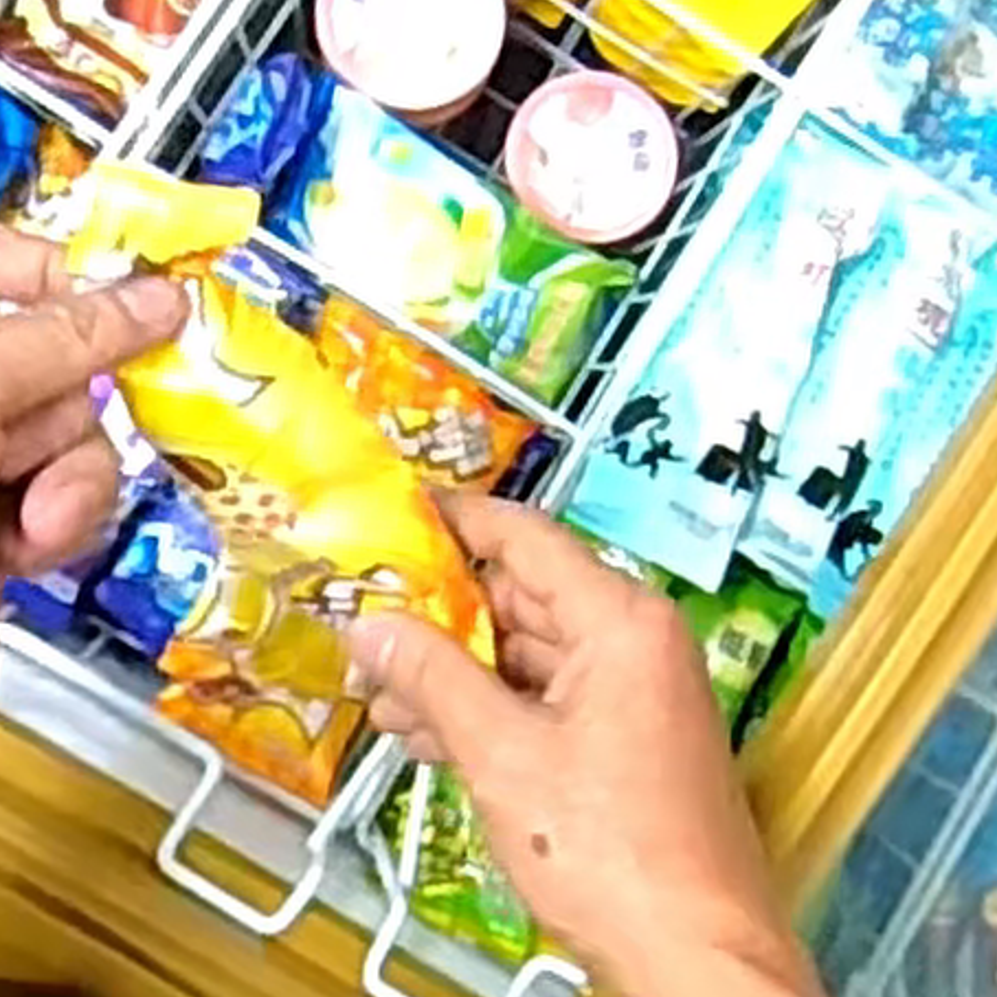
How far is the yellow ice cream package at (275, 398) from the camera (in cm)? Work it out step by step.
Edge pixels: (95, 165), (353, 697)
Actual size: about 15.4 cm
Size in pixels = sqrt((353 - 95)^2 + (697 - 165)^2) = 591 px
Focal length: about 1690 px
Depth = focal length * actual size / size in pixels = 1690 * 15.4 / 591 = 44.0 cm
